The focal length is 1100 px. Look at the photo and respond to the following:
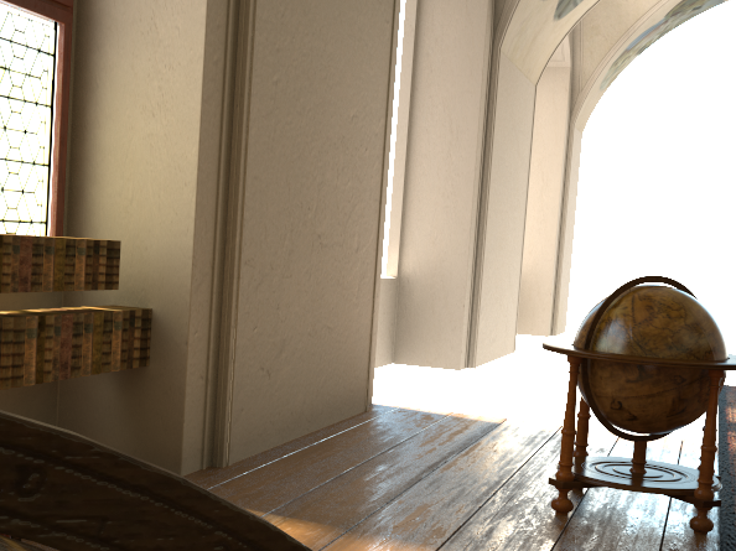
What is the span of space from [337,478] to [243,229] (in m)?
1.72

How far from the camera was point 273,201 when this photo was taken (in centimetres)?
760

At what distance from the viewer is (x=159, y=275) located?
675 cm

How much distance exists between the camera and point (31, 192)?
21.5ft

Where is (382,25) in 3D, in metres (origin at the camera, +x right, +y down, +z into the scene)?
(0.12, -2.16, 9.68)

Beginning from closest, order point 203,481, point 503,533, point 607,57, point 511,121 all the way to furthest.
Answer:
point 503,533
point 203,481
point 511,121
point 607,57

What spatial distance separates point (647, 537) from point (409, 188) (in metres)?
8.82

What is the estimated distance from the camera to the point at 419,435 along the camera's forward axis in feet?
29.3

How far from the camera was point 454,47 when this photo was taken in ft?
46.8

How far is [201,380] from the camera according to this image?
691cm

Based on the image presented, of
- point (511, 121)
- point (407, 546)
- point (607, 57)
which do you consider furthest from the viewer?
point (607, 57)

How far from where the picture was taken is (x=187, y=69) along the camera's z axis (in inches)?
263

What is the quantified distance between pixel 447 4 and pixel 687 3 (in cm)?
895

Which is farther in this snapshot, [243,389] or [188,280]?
[243,389]

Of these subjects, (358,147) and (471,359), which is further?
(471,359)

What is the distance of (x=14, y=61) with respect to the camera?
632 cm

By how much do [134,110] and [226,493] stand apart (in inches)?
95.0

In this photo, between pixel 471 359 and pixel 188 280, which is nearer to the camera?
pixel 188 280

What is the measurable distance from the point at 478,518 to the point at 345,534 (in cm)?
95

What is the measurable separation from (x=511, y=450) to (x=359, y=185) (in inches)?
102

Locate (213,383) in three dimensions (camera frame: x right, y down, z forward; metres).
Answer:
(-1.00, 0.70, 7.09)

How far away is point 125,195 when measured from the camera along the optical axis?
6.82m

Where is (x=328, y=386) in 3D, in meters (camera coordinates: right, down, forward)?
(-0.32, 0.92, 9.02)
